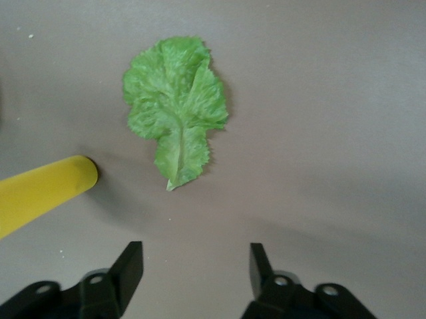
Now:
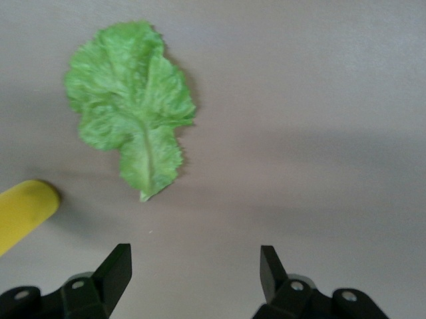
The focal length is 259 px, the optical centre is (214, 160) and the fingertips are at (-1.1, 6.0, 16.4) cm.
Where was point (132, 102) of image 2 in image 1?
[176, 103]
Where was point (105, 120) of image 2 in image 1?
[150, 114]
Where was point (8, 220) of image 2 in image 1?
[60, 183]
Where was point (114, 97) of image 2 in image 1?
[161, 96]
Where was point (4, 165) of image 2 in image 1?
[62, 139]
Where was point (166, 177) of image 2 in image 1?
[192, 172]
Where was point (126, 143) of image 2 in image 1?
[164, 136]
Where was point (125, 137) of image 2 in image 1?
[164, 131]
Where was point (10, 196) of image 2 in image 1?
[62, 165]
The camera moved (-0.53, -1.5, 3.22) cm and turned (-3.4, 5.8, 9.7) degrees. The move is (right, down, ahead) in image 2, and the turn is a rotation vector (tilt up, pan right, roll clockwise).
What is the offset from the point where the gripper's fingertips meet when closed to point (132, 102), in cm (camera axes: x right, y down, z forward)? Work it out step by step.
Match in image 1: (176, 103)
Lens distortion: small
Without the rotation = (176, 103) rotated by (3.4, -5.8, -9.7) degrees = (137, 95)
Disparity in y = 95 - 102 = -7 px, too small to triangulate
Estimated depth ~ 24.5 cm
Right of the camera = (x - centre x) * depth / focal length = (132 - 214) * 24.5 / 259 = -7.8 cm
Down from the camera = (y - centre y) * depth / focal length = (102 - 160) * 24.5 / 259 = -5.5 cm
From the fingertips = (right, down, depth) - fingertips = (-7.8, -5.5, 24.5) - (-1.1, 6.0, 16.4) = (-6.7, -11.5, 8.1) cm
Is that point where the fingertips would close? no
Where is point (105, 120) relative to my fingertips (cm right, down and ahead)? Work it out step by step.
Match in image 1: (150, 114)
Lens distortion: small
Without the rotation = (150, 114) rotated by (3.4, -5.8, -9.7) degrees = (112, 111)
Disparity in y = 111 - 120 = -9 px, too small to triangulate
Estimated depth ~ 23.9 cm
Right of the camera = (x - centre x) * depth / focal length = (105 - 214) * 23.9 / 259 = -10.1 cm
Down from the camera = (y - centre y) * depth / focal length = (120 - 160) * 23.9 / 259 = -3.7 cm
From the fingertips = (right, down, depth) - fingertips = (-10.1, -3.7, 23.9) - (-1.1, 6.0, 16.4) = (-9.0, -9.7, 7.5) cm
Is that point where the fingertips would close? no
